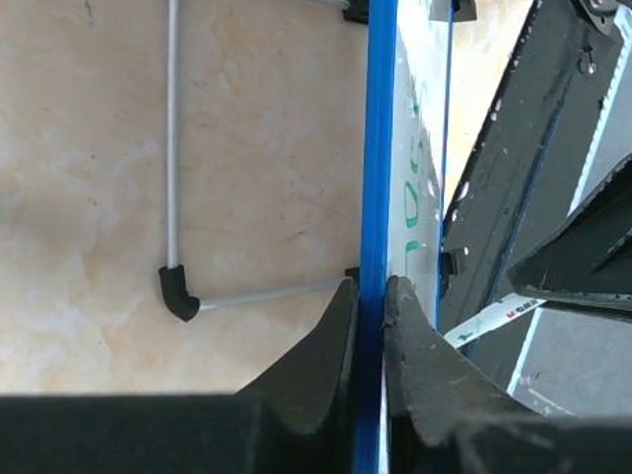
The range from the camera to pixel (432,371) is 0.088m.
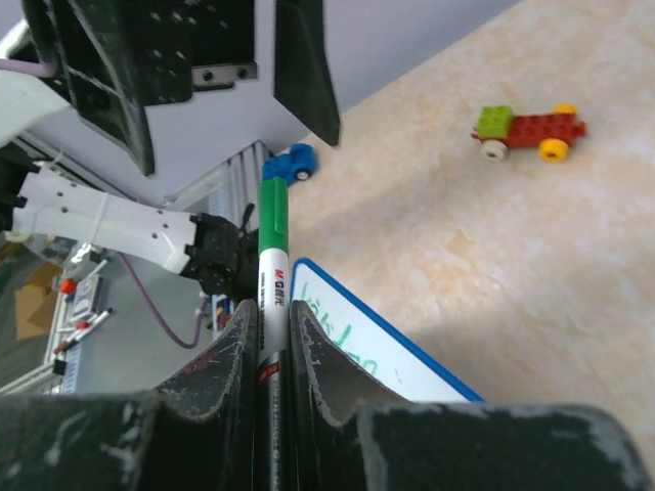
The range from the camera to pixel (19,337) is 2.202m.
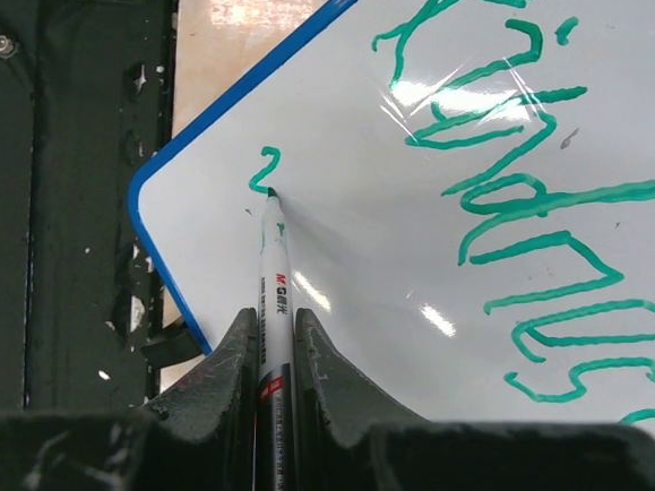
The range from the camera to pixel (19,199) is 0.229m.
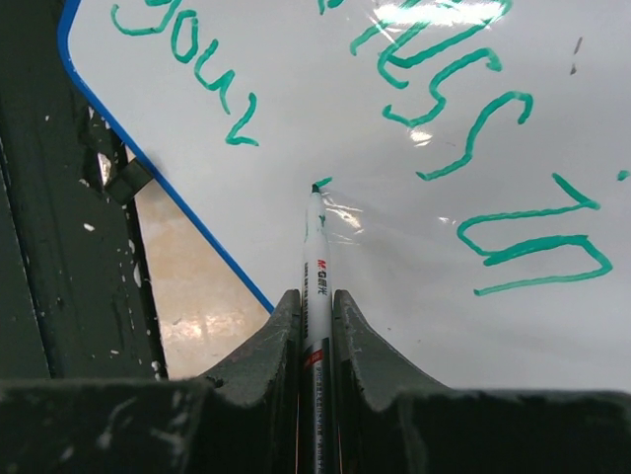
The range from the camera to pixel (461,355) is 0.189m.
